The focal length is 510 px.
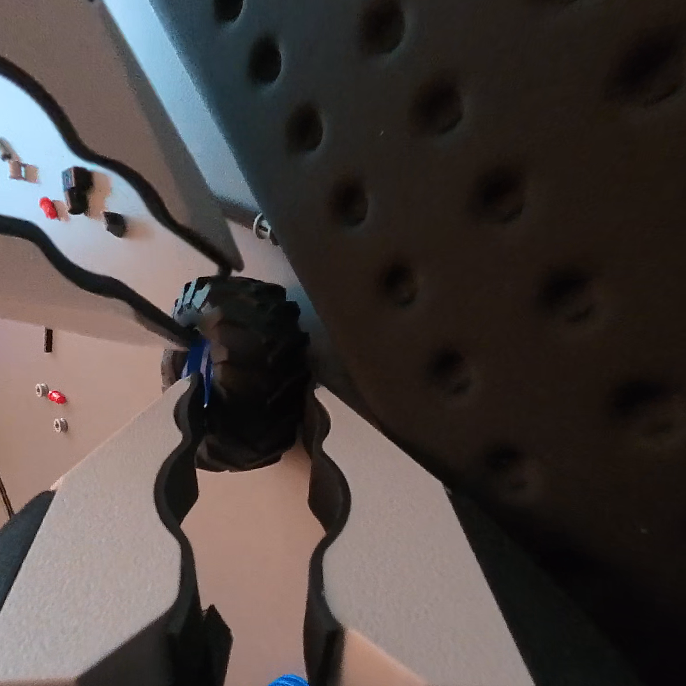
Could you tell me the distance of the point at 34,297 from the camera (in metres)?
0.11

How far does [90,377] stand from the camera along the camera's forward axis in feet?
0.77

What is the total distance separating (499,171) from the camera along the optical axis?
0.10m

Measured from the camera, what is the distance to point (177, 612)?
0.06 meters

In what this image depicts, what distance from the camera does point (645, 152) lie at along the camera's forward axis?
0.09 metres

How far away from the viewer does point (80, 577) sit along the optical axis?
6.6 centimetres

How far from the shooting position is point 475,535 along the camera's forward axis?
8.5 centimetres

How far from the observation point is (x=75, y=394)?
243mm

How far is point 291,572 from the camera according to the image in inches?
6.31
